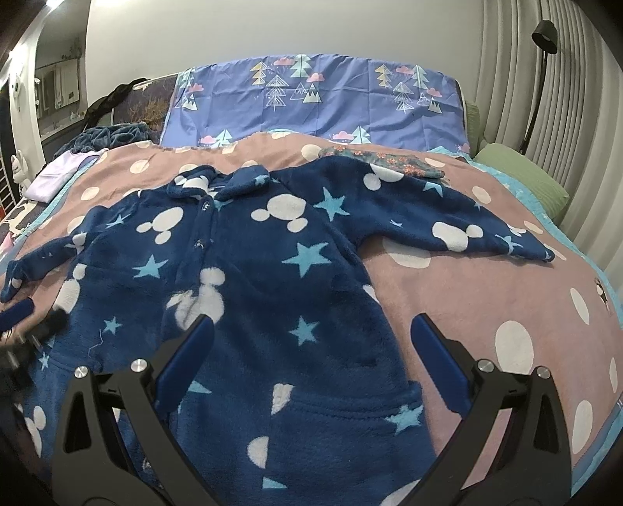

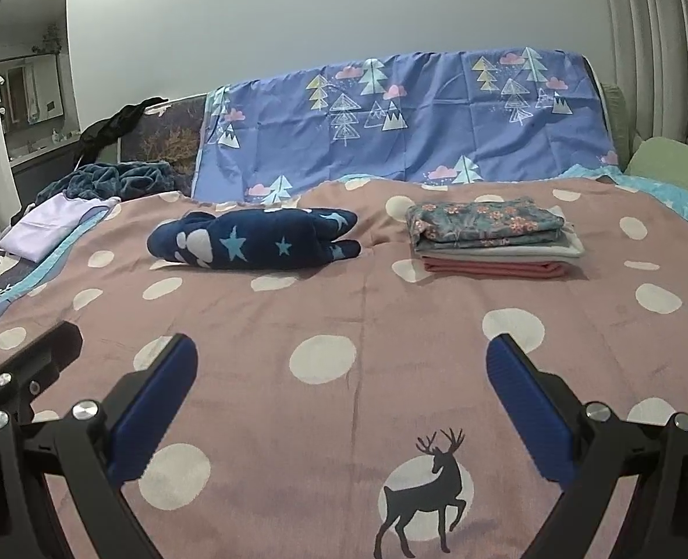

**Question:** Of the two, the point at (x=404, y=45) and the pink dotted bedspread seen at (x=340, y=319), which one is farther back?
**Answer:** The point at (x=404, y=45).

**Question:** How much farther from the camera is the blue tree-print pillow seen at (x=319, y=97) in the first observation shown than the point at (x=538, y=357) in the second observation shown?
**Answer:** 62.1 centimetres.

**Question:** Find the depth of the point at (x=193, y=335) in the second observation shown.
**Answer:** About 41.5 centimetres.

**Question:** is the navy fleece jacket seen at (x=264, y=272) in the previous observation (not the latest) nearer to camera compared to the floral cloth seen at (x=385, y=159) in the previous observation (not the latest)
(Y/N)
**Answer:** Y.

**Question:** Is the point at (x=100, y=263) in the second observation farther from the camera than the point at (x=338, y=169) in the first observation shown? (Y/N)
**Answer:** Y.

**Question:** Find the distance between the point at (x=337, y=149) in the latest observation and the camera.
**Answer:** About 111.4 centimetres.

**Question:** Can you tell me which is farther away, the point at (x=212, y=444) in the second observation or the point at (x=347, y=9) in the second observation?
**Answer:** The point at (x=347, y=9) in the second observation.

